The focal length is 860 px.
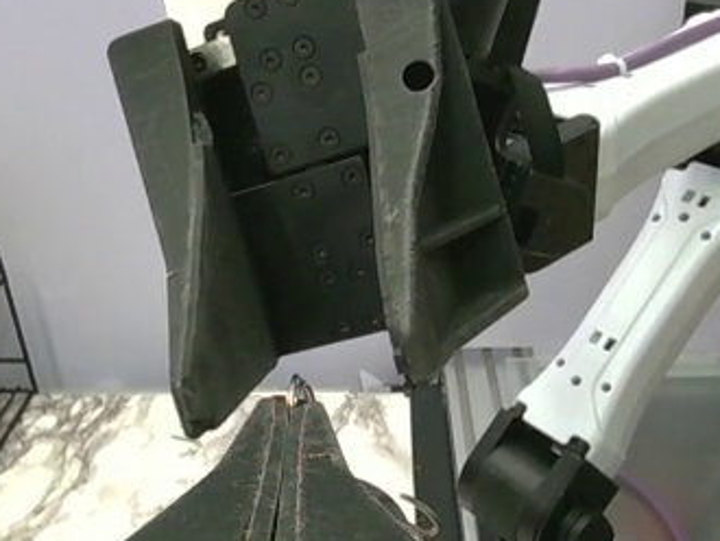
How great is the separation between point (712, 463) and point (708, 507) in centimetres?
5.4

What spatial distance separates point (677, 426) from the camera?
754 millimetres

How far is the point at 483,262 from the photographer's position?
227mm

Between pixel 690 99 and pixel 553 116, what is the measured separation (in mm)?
109

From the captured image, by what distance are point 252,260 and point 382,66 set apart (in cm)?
6.6

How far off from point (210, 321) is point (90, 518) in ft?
1.78

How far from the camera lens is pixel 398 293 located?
17.3 cm

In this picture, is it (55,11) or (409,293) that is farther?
(55,11)

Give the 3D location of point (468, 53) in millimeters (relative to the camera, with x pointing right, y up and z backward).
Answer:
(38, 76, -307)

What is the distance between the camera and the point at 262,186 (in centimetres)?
24.5

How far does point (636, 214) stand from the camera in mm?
789

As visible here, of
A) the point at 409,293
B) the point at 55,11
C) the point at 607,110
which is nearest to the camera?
the point at 409,293

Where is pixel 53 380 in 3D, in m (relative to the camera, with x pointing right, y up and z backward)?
(-0.318, -0.114, -0.870)

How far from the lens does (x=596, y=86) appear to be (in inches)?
16.32

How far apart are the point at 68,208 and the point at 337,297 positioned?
59.5 cm

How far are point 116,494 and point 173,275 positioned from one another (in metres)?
0.55

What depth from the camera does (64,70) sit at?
0.72 m

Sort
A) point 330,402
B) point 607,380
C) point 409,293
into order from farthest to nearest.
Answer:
point 330,402 > point 607,380 > point 409,293

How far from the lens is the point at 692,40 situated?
45.9 cm

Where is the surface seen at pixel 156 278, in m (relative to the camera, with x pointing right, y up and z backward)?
(-0.196, -0.008, -0.812)

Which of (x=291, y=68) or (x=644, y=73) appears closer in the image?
(x=291, y=68)

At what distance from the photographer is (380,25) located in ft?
0.71

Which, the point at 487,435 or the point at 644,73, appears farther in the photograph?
the point at 487,435
